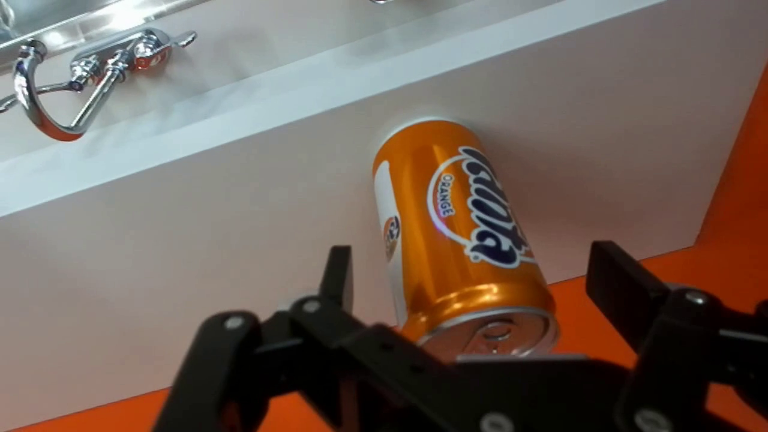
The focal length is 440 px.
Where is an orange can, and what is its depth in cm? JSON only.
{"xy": [473, 297], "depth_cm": 13.3}
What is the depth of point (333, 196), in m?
0.23
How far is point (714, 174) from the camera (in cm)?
26.2
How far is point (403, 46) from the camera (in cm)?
63.4
